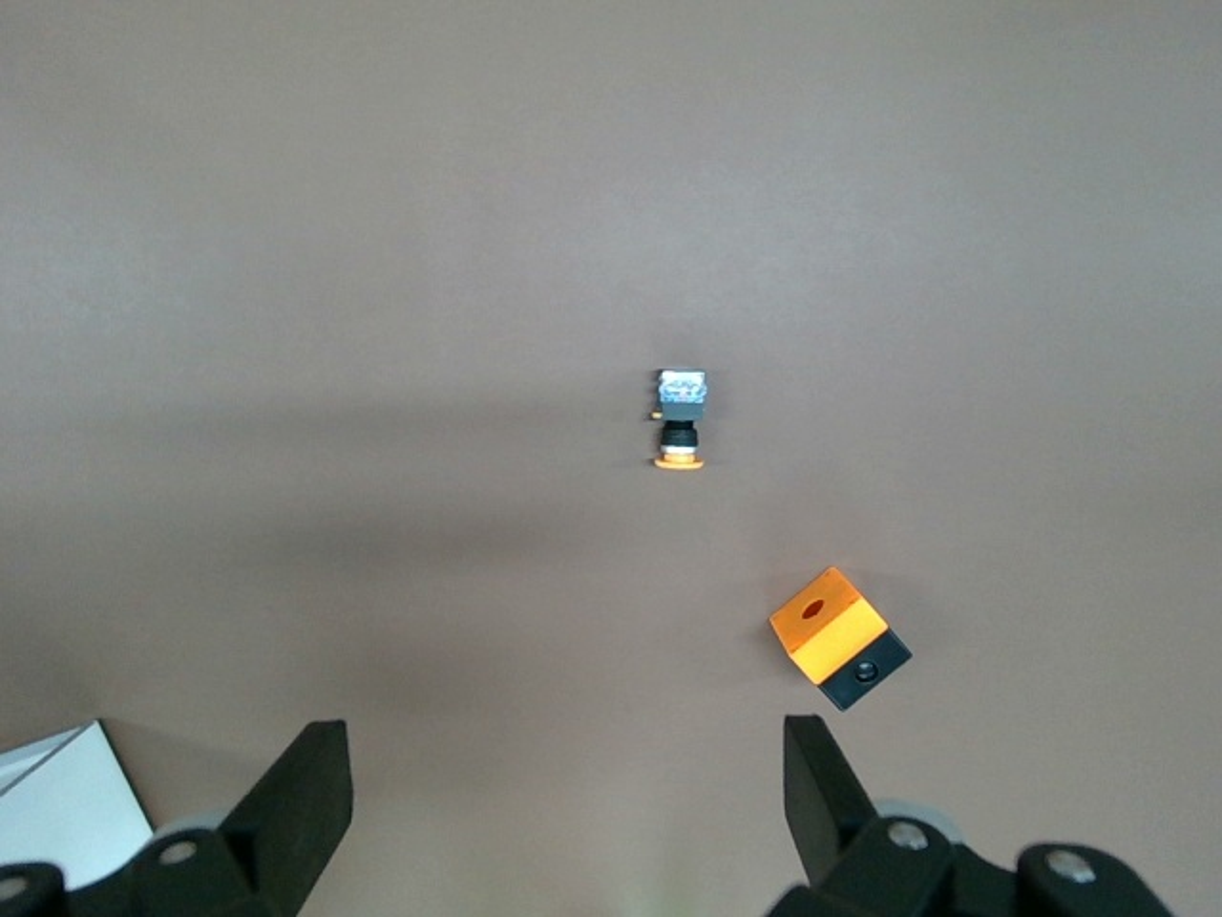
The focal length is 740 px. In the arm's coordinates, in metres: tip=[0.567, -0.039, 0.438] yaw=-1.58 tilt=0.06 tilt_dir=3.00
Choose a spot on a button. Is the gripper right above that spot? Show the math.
Button: at (678, 425)
Going straight down, the gripper lands at: (601, 440)
Gap right in the picture ≈ 0.062 m
Gap up in the picture ≈ 0.014 m
Picture right, in the arm's axes = (cos(yaw), sin(yaw)) = (cos(-1.58), sin(-1.58)) = (-0.009, -1.000)
Picture up, in the arm's axes = (-sin(yaw), cos(yaw)) = (1.000, -0.009)
Move = gap right * picture right + gap up * picture up = 0.062 * (-0.009, -1.000) + 0.014 * (1.000, -0.009) = (0.013, -0.062) m
Target = tip + move = (0.567, -0.039) + (0.013, -0.062) = (0.580, -0.101) m
Length of the move = sqrt(0.013^2 + (-0.062)^2) = 0.063 m
Lined up (within 0.02 m)? 0.063 >= 0.02, so no
